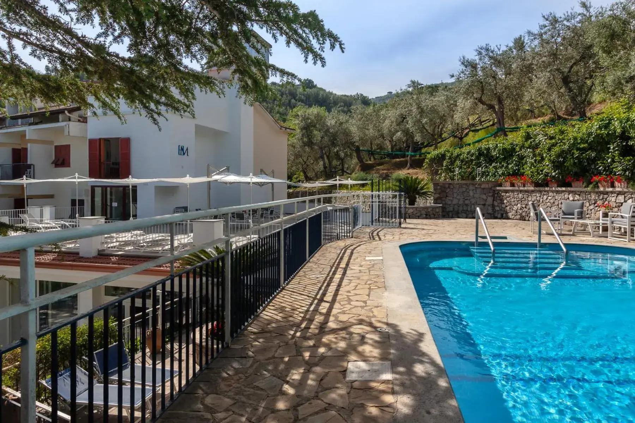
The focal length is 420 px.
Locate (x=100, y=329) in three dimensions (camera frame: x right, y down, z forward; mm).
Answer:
(-4057, 2205, 7848)

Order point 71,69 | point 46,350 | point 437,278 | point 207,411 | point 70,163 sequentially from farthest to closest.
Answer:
point 70,163 > point 437,278 > point 46,350 > point 71,69 > point 207,411

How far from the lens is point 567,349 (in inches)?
197

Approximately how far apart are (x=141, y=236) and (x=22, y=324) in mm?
11798

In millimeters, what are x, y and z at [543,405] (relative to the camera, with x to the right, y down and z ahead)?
(2007, 1725, 3736)

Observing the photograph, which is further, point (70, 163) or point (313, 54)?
point (70, 163)

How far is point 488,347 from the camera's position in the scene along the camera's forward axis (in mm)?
5160

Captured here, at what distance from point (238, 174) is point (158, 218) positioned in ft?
77.4

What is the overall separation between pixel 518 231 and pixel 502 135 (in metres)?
13.2

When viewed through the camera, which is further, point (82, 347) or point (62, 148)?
point (62, 148)

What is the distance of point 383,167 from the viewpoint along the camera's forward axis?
38531 millimetres

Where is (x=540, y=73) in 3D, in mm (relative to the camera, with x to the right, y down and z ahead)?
(12945, -8020, 24328)

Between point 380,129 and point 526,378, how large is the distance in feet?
123

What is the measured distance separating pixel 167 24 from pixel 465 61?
86.7 ft

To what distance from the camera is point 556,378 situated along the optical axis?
4.23 metres

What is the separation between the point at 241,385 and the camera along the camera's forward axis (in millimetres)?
3201

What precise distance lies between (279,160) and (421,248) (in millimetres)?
22211

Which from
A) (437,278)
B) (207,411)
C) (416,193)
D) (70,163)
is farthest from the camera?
(70,163)

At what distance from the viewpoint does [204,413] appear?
2.80 m

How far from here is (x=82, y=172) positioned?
84.4ft

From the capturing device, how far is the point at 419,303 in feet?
17.7

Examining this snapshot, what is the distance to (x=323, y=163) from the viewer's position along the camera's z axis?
41.1 m

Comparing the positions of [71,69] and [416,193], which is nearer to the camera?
[71,69]
